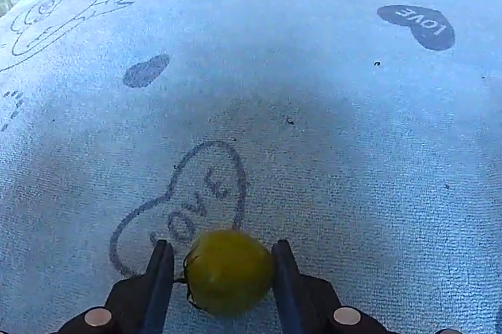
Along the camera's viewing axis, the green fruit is 4 inches out.
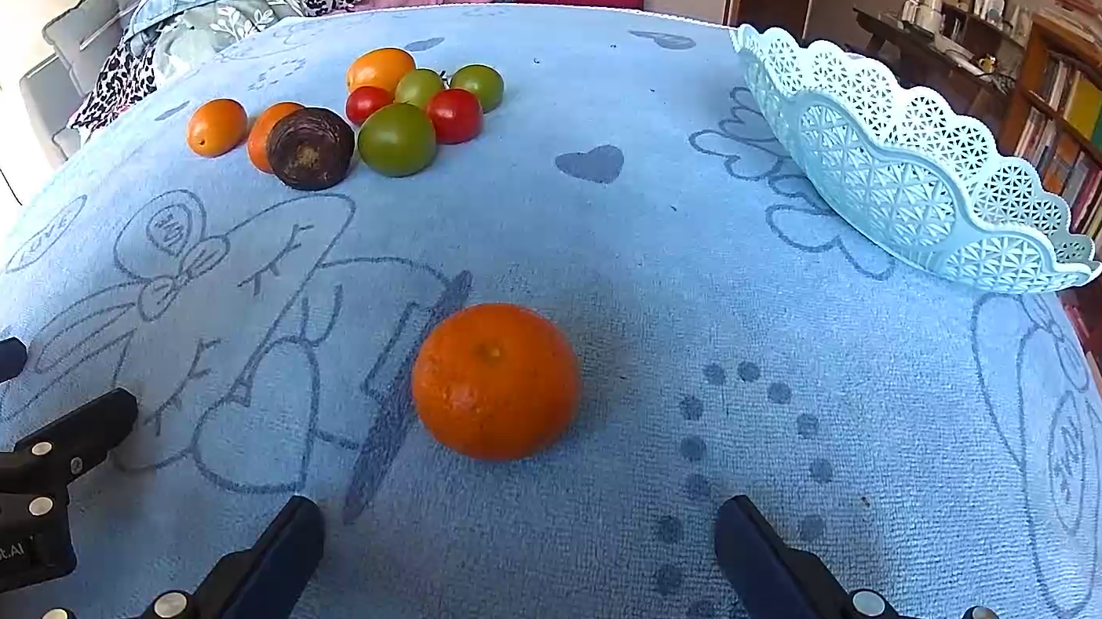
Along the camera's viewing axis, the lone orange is 4 inches out.
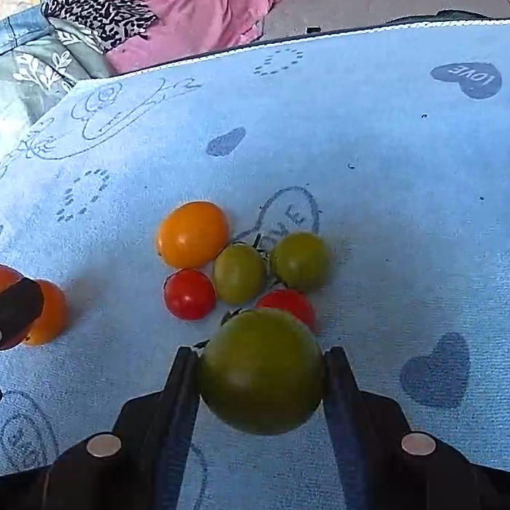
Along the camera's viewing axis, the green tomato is 4 inches out.
